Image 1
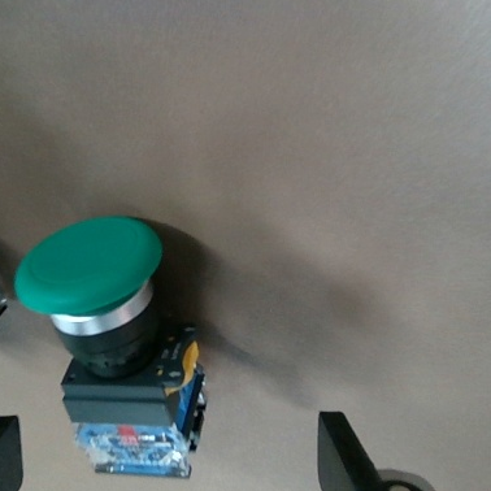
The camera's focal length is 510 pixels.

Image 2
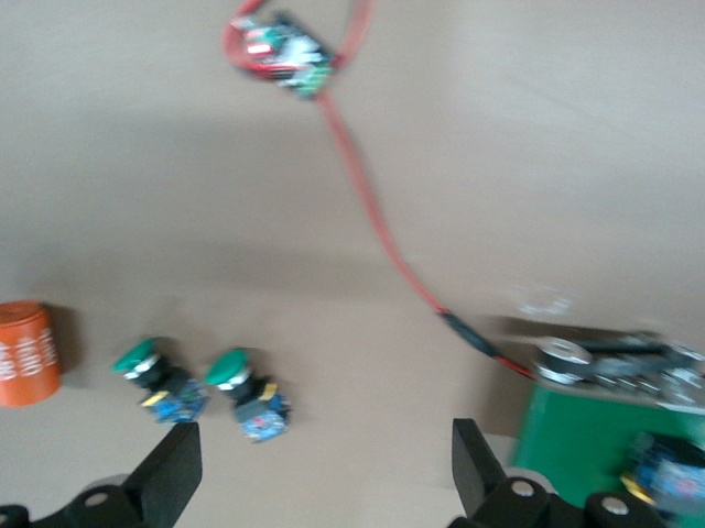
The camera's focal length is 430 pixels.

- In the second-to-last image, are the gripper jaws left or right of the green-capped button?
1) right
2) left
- 1
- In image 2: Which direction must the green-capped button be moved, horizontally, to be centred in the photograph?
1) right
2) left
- 1
